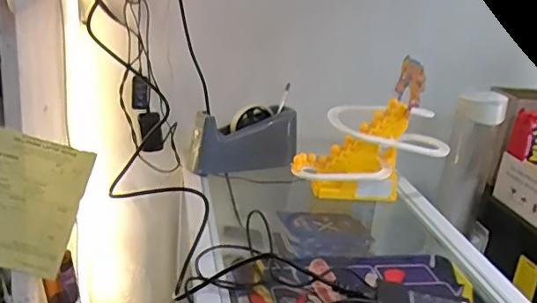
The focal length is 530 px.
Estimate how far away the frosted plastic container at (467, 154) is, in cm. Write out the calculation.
Opposite edges: (486, 90), (456, 228)
Physical span ≈ 26.6 cm
Span in pixels = √((486 − 456)² + (228 − 90)²) = 141 px
Depth = focal length × physical span ÷ span in pixels = 530 × 26.6 ÷ 141 = 100.0 cm
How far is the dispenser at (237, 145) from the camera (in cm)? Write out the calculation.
Opposite edges: (189, 146), (296, 140)
Physical span ≈ 20.3 cm
Span in pixels = √((296 − 189)² + (146 − 140)²) = 107 px
Depth = focal length × physical span ÷ span in pixels = 530 × 20.3 ÷ 107 = 100.6 cm
